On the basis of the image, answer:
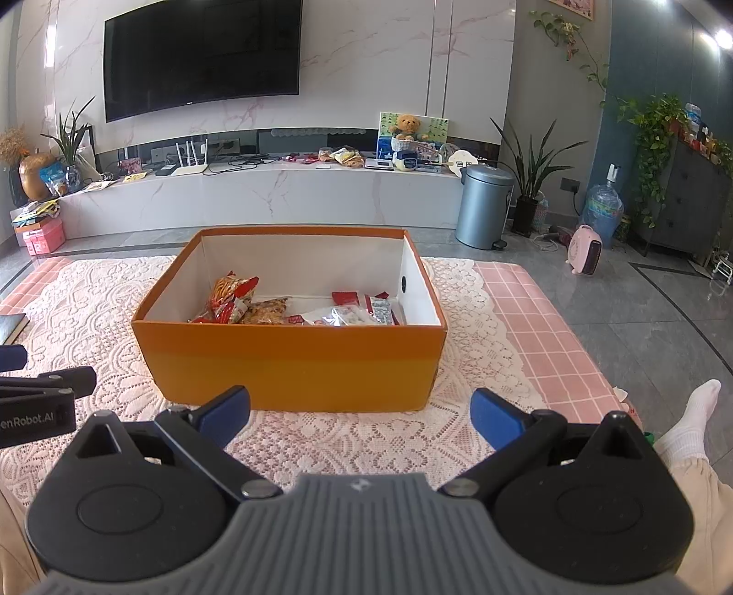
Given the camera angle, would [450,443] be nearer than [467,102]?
Yes

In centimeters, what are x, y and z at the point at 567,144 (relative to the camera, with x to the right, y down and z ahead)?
(134.5, -107.2, 176.6)

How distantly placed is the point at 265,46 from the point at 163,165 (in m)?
0.912

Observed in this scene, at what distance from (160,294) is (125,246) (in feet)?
5.395

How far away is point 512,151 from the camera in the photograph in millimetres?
1796

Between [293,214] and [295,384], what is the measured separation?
1554mm

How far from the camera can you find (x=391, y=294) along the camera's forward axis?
0.513 m

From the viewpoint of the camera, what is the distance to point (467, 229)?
5.431 feet

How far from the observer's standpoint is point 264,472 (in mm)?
285

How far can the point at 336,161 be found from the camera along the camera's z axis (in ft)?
5.692

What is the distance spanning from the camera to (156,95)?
136.6cm

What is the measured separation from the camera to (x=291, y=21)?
1229 mm

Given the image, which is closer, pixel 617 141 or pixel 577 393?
pixel 577 393

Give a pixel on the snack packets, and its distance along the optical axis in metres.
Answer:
(271, 312), 0.433 metres

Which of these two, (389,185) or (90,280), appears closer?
(90,280)

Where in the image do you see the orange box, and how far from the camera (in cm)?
(293,362), 29.7 cm

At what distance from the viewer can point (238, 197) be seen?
1645mm

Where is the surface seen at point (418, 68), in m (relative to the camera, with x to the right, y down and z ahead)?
(0.307, -1.299, 1.514)

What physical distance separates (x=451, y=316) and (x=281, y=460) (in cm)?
31.9
